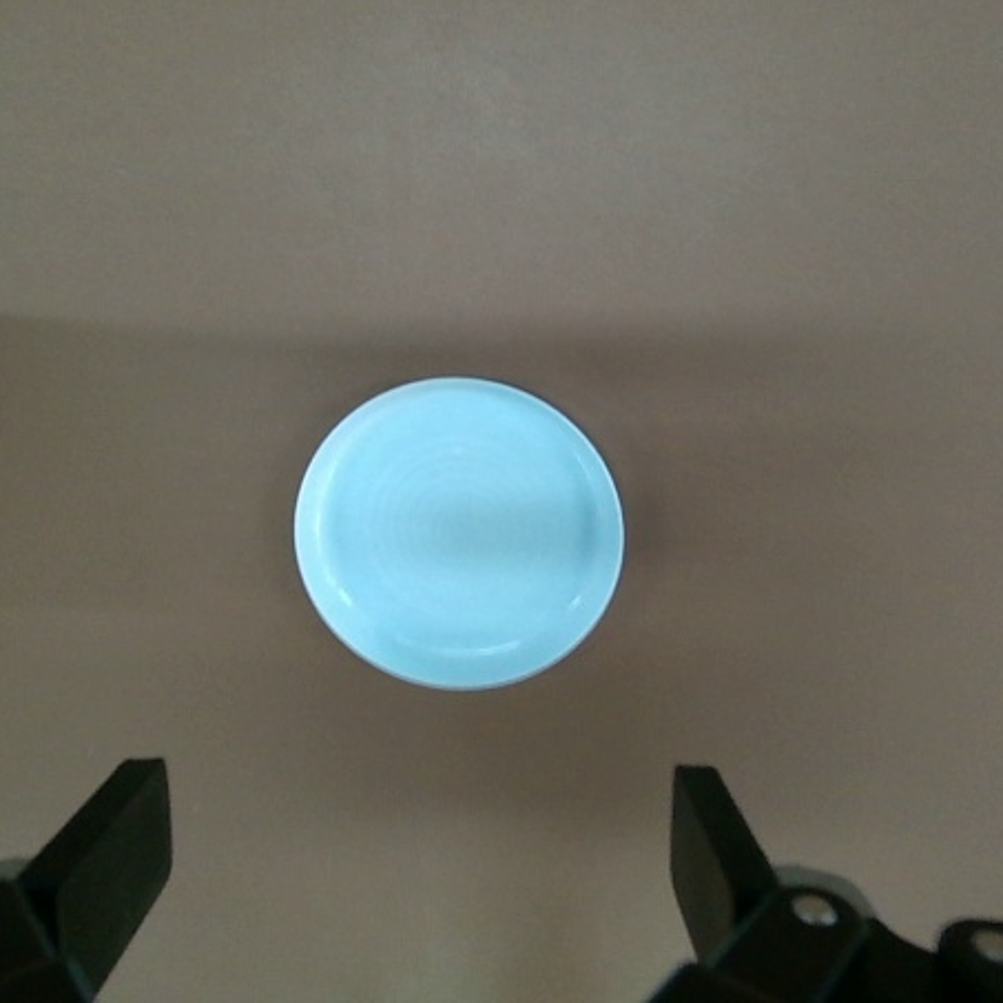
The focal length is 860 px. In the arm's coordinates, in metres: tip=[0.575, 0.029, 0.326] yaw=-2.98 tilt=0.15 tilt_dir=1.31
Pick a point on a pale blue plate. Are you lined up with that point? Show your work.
Pale blue plate: pixel (459, 516)
Going straight down, the gripper lands at: (495, 435)
Error right in the image ≈ -0.021 m
Error up in the image ≈ -0.048 m
Image right, in the arm's axes = (cos(yaw), sin(yaw)) = (cos(-2.98), sin(-2.98)) = (-0.987, -0.161)
Image up, in the arm's axes = (-sin(yaw), cos(yaw)) = (0.161, -0.987)
Move = error right × image right + error up × image up = -0.021 × (-0.987, -0.161) + (-0.048) × (0.161, -0.987) = (0.013, 0.051) m
New position = tip + move = (0.575, 0.029) + (0.013, 0.051) = (0.588, 0.080) m
Length of the move = √(0.013² + 0.051²) = 0.053 m
Lined up (within 0.02 m)? 0.053 ≥ 0.02, so no
